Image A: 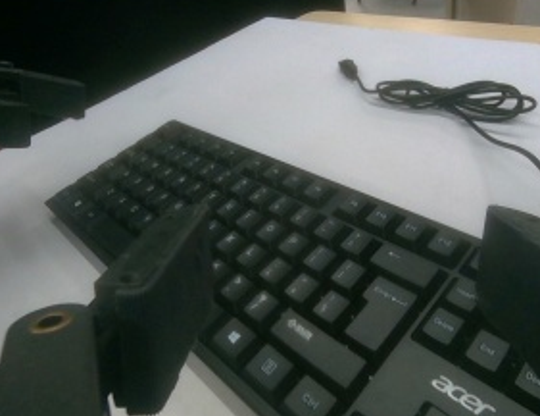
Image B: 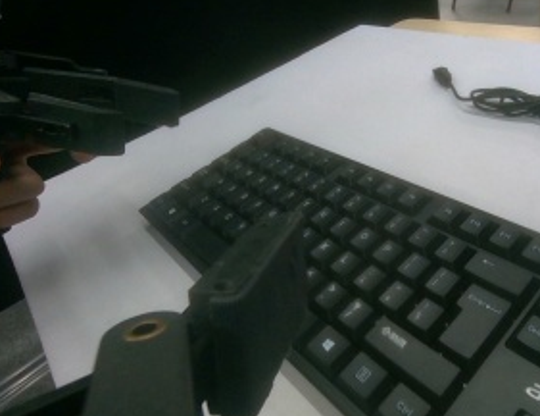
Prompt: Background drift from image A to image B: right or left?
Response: Right.

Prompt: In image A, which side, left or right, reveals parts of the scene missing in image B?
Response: Right.

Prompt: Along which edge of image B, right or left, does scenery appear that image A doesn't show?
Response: Left.

